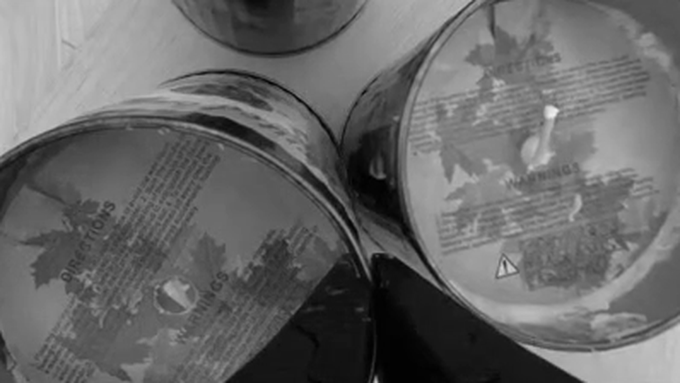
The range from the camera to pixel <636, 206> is 5.1 in.
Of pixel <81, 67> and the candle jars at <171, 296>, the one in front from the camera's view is the candle jars at <171, 296>.
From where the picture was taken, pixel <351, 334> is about 2.8 in away.
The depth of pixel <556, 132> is 5.0 in.
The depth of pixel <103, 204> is 4.4 in.
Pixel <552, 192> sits 5.1 in from the camera.
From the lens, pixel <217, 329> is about 4.6 in away.
